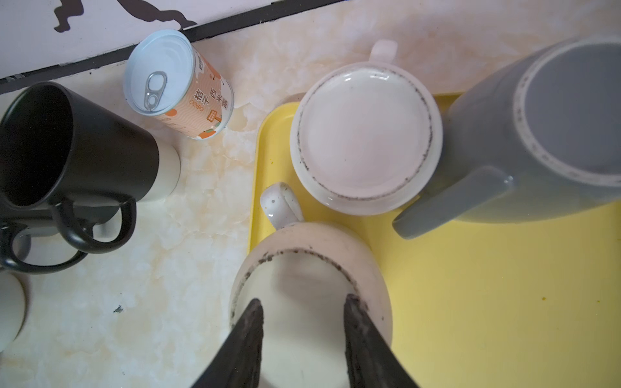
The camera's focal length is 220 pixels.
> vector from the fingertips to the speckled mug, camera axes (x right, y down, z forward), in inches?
(0.1, -0.4, 0.3)
